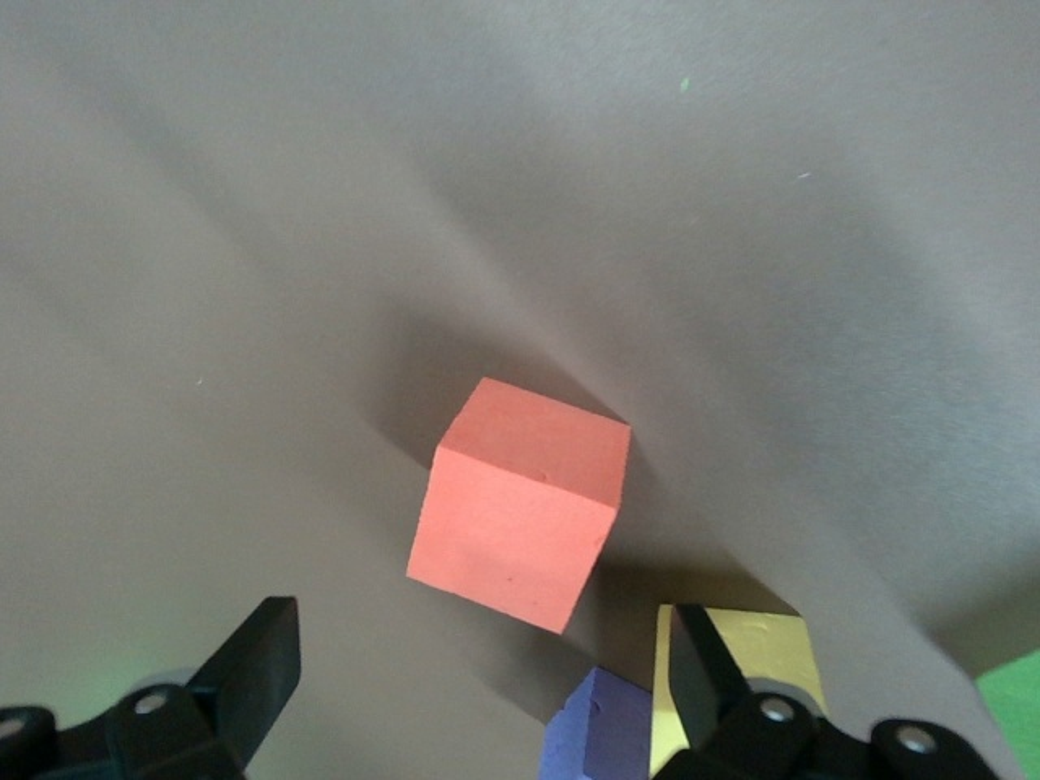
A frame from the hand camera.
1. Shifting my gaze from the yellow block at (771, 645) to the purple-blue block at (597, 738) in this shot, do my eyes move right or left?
Left.
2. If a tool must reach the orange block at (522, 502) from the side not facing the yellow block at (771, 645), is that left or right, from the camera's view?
Left.
